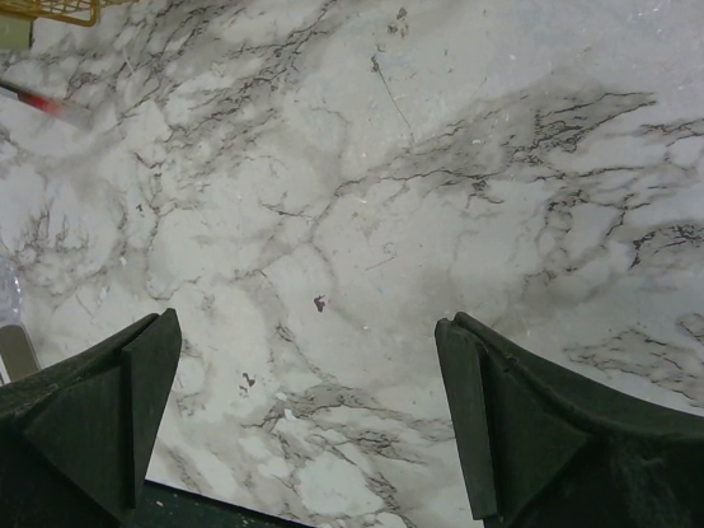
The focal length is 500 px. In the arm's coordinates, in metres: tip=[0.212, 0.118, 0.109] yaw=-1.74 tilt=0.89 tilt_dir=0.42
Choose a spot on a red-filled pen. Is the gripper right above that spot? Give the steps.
Red-filled pen: pixel (64, 110)
Where the gripper would land: (437, 270)
Gap right in the picture ≈ -0.290 m
Gap up in the picture ≈ 0.095 m
Picture right, in the arm's axes = (cos(yaw), sin(yaw)) = (cos(-1.74), sin(-1.74)) = (-0.168, -0.986)
Picture up, in the arm's axes = (-sin(yaw), cos(yaw)) = (0.986, -0.168)
Move = gap right * picture right + gap up * picture up = -0.290 * (-0.168, -0.986) + 0.095 * (0.986, -0.168) = (0.142, 0.270) m
Target = tip + move = (0.212, 0.118) + (0.142, 0.270) = (0.354, 0.388) m
Distance to move = sqrt(0.142^2 + 0.270^2) = 0.305 m
Lined up (within 0.02 m)? 0.305 >= 0.02, so no
